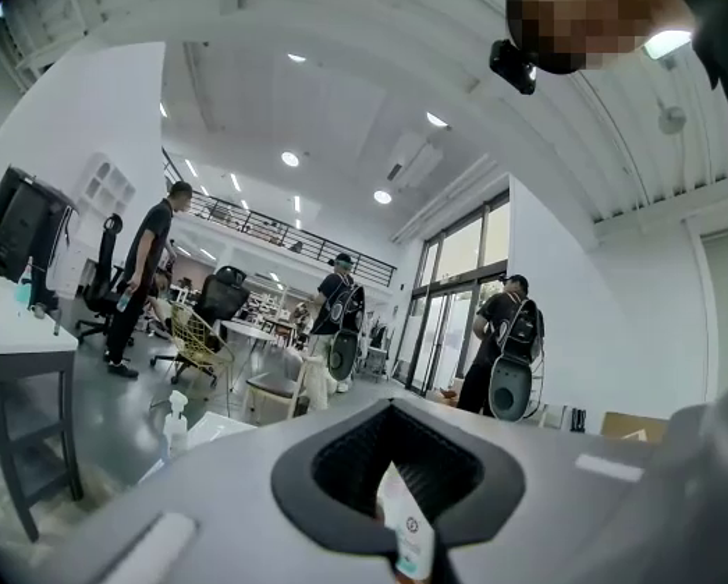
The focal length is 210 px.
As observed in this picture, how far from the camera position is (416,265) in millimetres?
6144

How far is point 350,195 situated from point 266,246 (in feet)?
10.022

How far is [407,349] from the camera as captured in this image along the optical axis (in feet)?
17.254

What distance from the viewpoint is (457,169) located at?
14.490 ft

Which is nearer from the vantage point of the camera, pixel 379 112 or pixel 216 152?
pixel 379 112

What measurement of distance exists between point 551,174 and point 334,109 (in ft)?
15.855

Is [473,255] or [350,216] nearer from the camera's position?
[473,255]

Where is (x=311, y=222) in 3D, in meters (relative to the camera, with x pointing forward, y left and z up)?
(6.726, 1.763, 2.289)

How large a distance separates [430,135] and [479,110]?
3833mm

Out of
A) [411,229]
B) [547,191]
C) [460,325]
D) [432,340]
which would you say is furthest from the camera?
[411,229]

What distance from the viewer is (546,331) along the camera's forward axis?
1.816 m

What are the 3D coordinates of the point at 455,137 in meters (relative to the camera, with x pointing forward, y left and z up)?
(3.670, -1.899, 3.373)

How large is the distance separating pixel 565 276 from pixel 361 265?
5.673 meters

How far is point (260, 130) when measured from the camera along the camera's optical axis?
4843 millimetres

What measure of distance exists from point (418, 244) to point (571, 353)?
538.5cm

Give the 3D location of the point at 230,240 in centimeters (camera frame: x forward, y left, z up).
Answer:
(556.1, 387.7, 148.1)

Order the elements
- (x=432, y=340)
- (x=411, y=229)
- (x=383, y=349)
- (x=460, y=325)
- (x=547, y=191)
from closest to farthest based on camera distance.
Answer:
1. (x=547, y=191)
2. (x=460, y=325)
3. (x=432, y=340)
4. (x=383, y=349)
5. (x=411, y=229)

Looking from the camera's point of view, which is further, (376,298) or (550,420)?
(376,298)

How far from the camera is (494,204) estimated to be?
3.794 metres

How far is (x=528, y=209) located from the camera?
253.5 centimetres

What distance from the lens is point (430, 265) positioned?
5653 mm

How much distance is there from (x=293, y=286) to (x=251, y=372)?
431.3 centimetres

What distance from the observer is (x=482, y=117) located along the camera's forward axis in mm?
991
